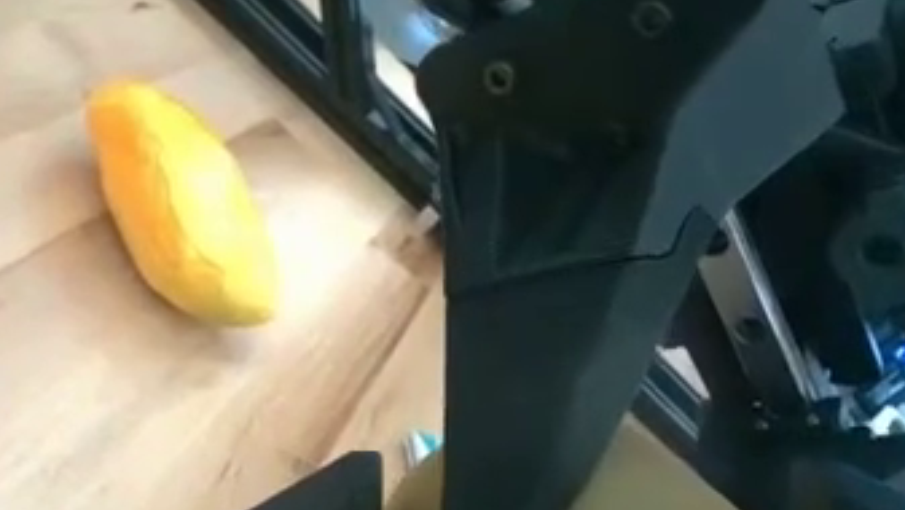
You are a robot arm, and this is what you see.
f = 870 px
Q1. Relative to the hand, does the small orange-yellow fruit near 178,197 fall on the left or right?
A1. left

Q2. How far does the hand have to reach forward to get level with the small orange-yellow fruit near 178,197 in centimeters? Digits only.
A2. 24.5

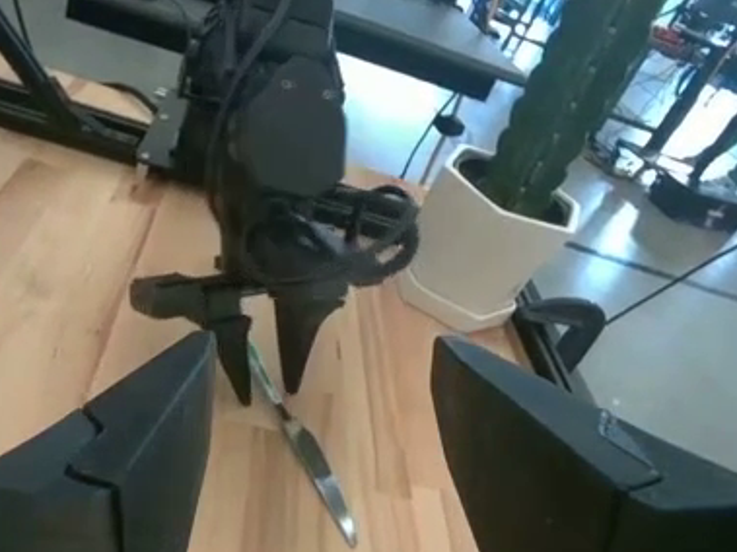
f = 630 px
Q3. How far does the hand have to reach forward to get level with the knife in centimeters? Digits only.
A3. 26.3

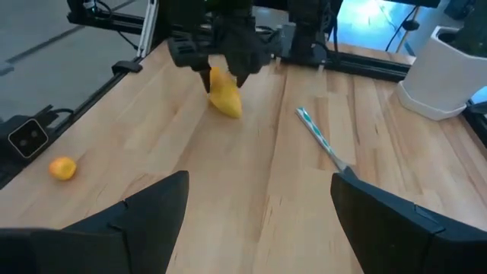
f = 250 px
Q4. How far does the hand have to reach forward to get level with the small orange-yellow fruit near 63,164 in centimeters? Digits only.
A4. 19.1

